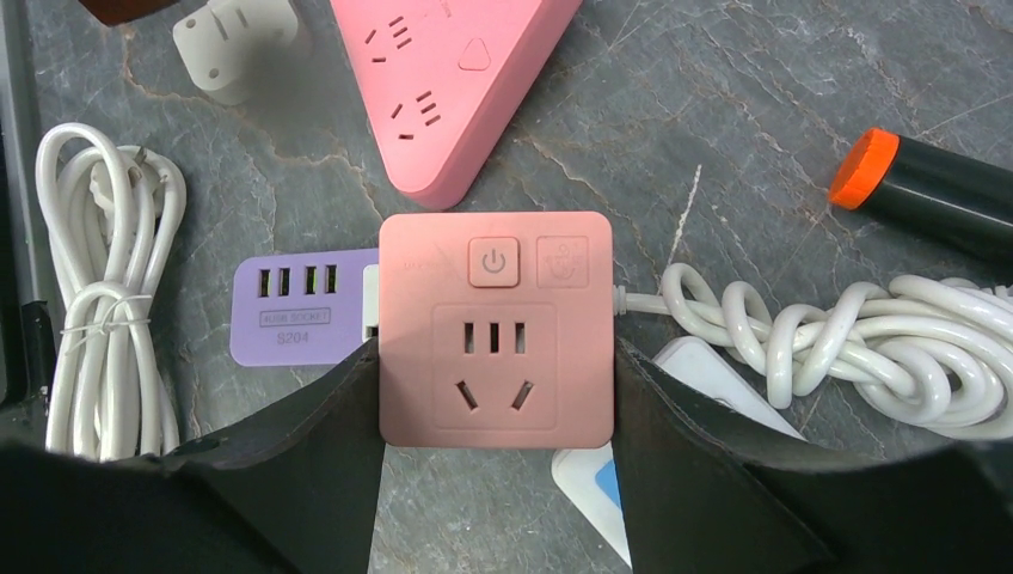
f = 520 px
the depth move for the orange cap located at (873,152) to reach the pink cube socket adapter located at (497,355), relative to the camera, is closer
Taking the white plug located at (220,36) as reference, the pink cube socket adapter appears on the right side in the photo.
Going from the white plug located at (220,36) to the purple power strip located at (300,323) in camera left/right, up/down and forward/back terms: 6 cm right, 15 cm down and 5 cm back.
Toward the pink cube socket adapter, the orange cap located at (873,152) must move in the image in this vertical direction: down.
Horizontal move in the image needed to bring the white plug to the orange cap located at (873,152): right.
